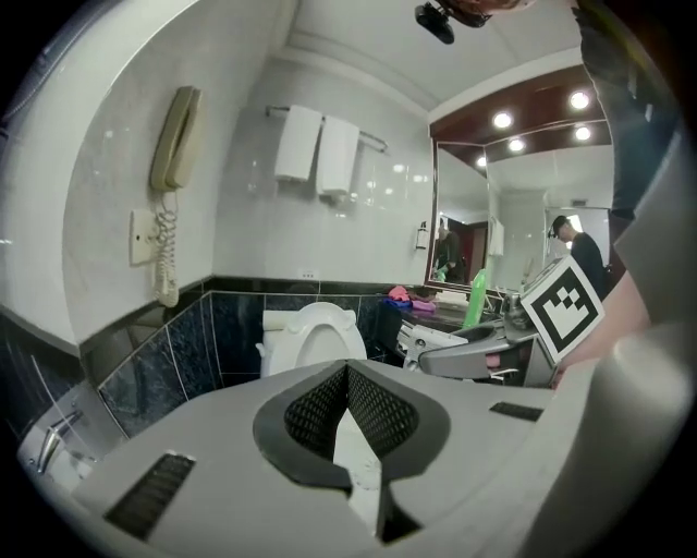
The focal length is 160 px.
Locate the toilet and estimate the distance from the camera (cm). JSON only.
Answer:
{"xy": [317, 332], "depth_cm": 55.7}

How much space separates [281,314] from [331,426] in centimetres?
63.2

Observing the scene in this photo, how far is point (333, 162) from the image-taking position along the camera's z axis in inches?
22.89

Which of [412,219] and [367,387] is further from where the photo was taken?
[412,219]

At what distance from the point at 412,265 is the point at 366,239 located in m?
0.359

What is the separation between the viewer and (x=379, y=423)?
0.225 ft

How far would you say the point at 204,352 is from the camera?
0.458m

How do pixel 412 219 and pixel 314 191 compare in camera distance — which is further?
pixel 412 219

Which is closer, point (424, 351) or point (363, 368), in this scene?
point (363, 368)

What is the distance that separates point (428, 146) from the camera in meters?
0.908

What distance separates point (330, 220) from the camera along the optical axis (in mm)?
722

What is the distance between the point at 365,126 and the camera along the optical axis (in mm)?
709

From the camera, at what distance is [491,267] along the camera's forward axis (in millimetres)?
893

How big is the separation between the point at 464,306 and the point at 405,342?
418mm

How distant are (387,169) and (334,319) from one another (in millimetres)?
827

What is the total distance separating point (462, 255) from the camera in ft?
3.159

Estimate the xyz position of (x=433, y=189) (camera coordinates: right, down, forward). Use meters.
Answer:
(0.601, -0.599, 0.960)

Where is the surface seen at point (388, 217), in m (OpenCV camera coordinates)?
(0.232, -0.324, 0.844)
